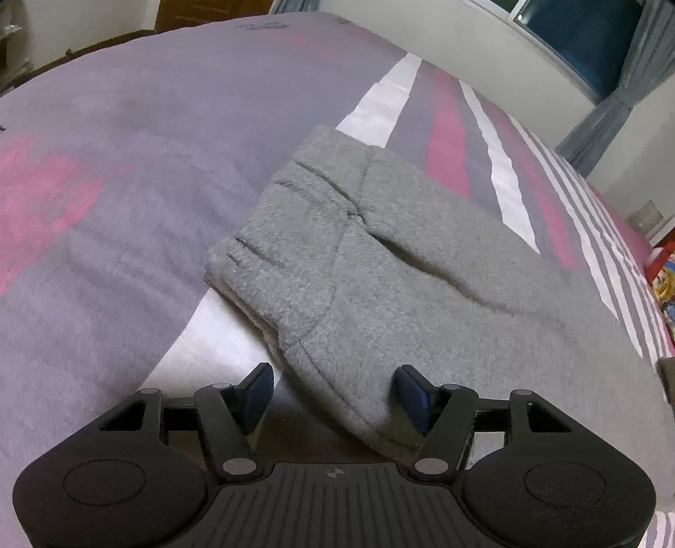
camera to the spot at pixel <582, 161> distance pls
60.2 in

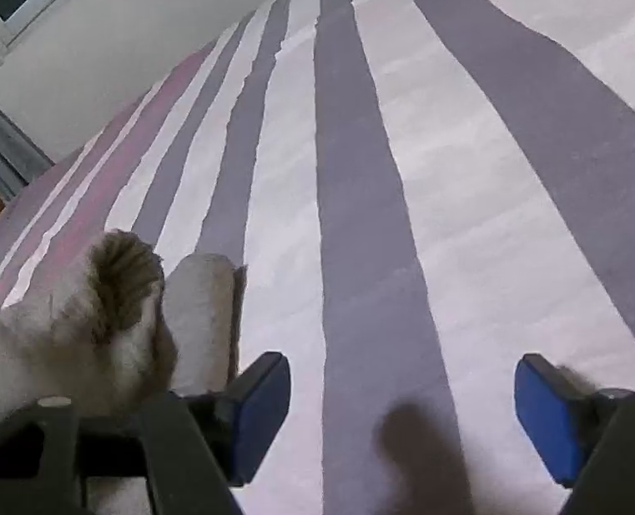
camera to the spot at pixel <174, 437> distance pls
3.4 in

